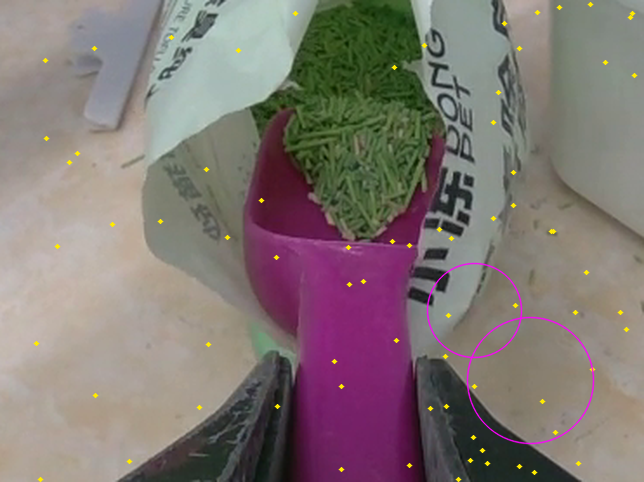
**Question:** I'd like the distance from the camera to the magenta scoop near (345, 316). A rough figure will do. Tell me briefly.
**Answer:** Maybe 6 inches.

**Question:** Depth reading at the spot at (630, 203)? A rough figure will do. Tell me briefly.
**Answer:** That's 13 inches.

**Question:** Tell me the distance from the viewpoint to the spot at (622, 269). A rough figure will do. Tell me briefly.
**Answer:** Somewhere near 13 inches.

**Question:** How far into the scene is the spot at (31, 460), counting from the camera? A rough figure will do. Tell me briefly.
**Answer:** Looks like 13 inches.

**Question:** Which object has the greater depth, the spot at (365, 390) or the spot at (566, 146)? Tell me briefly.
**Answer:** I'd go with the spot at (566, 146).

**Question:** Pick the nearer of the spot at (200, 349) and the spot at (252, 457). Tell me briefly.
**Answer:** The spot at (252, 457).

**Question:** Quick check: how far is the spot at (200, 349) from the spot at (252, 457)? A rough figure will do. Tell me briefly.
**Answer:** roughly 10 inches

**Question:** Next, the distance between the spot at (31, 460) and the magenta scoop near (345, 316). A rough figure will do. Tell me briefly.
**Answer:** I get 9 inches.

